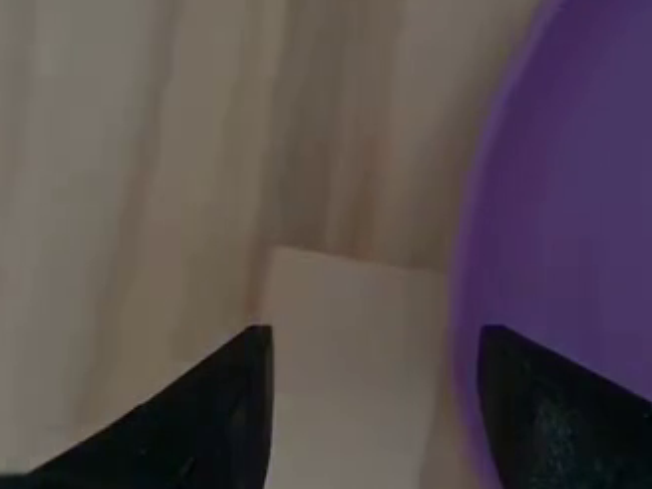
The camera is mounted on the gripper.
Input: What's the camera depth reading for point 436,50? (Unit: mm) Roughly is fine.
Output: Close to 140 millimetres.
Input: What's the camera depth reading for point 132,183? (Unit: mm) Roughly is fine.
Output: Close to 144 millimetres.
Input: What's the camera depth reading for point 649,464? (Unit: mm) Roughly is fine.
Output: Close to 62 millimetres.
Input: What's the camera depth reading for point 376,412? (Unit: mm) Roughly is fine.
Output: Close to 146 millimetres.
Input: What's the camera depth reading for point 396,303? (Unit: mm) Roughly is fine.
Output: Close to 144 millimetres.
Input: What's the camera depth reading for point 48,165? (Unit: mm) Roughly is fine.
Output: Close to 144 millimetres.
